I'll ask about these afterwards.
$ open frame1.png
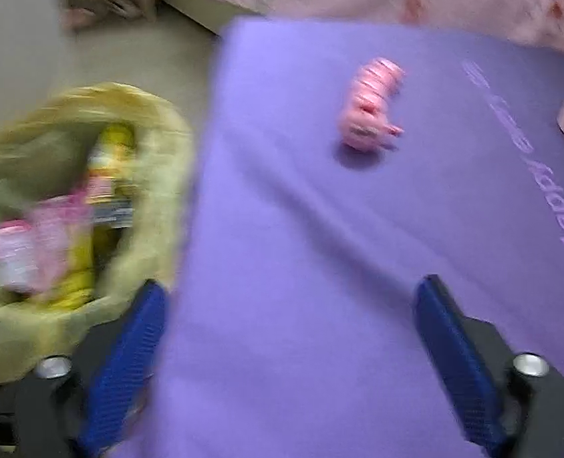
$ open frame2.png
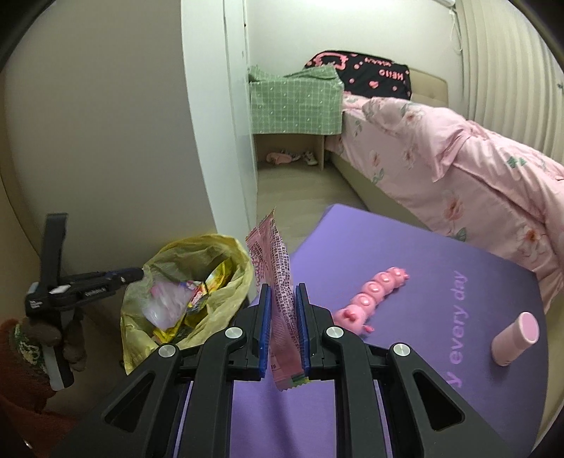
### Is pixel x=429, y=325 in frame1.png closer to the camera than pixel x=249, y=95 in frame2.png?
Yep

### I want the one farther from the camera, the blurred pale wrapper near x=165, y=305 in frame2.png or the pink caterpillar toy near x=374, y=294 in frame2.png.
The blurred pale wrapper

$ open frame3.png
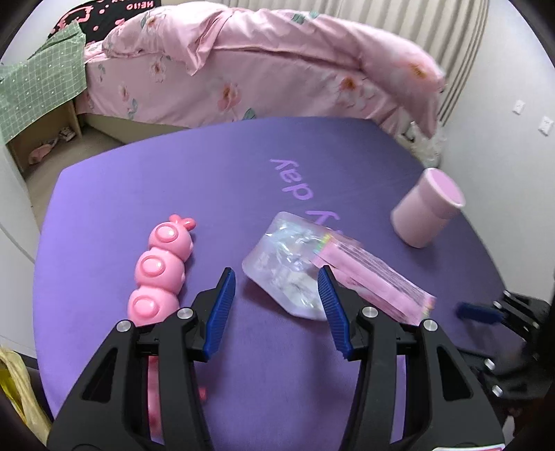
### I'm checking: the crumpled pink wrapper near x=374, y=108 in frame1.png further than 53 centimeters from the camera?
Nope

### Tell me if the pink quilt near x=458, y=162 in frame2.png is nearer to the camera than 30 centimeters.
Nope

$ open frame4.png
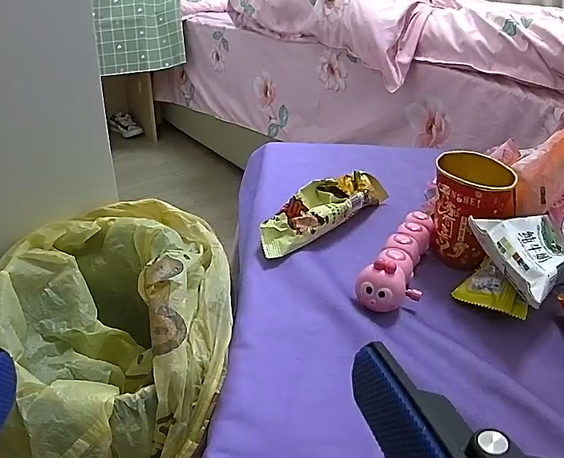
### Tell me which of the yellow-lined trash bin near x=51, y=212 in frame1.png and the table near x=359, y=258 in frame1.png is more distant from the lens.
The yellow-lined trash bin

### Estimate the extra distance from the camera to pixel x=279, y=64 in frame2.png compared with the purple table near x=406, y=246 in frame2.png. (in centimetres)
Approx. 115.9 centimeters

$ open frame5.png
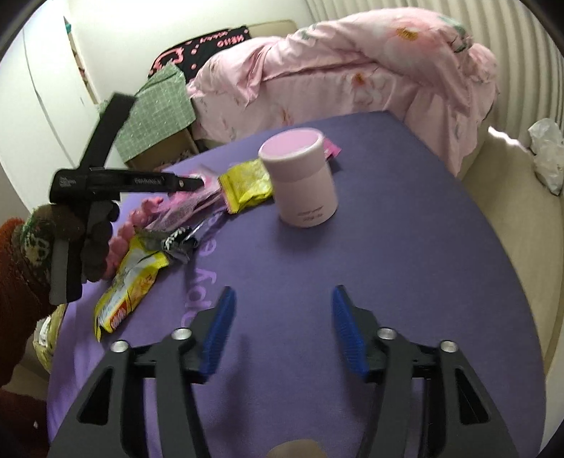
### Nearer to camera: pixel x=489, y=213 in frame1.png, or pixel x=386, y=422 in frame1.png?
Pixel x=386, y=422 in frame1.png

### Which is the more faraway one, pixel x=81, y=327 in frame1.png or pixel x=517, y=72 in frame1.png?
Pixel x=517, y=72 in frame1.png

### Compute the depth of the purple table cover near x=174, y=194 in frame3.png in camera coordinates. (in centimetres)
Approx. 17.3 centimeters

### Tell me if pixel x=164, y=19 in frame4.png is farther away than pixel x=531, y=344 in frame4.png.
Yep

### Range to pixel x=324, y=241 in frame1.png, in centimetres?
Approx. 26.0 centimeters

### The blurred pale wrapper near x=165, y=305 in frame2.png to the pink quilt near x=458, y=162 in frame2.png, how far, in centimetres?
Approx. 83.9 centimeters

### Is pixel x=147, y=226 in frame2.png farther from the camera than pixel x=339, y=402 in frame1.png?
Yep

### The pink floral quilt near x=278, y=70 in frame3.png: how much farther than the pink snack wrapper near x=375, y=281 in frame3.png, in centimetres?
Approx. 25.7 centimeters

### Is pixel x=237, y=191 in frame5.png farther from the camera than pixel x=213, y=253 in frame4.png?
Nope

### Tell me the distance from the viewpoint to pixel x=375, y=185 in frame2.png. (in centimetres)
Approx. 110.9 centimeters

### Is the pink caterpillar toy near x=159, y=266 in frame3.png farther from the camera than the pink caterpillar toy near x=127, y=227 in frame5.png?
Nope

